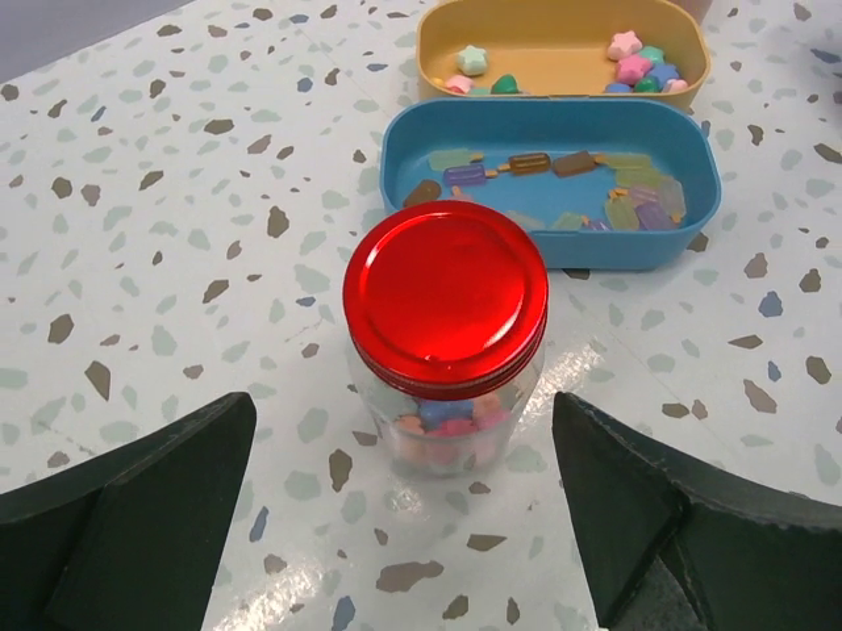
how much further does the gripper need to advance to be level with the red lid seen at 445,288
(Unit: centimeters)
~3.0 cm
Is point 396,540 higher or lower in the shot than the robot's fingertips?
lower
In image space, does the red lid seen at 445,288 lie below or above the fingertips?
above
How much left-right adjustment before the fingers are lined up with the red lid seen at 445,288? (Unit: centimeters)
right: 1.3 cm
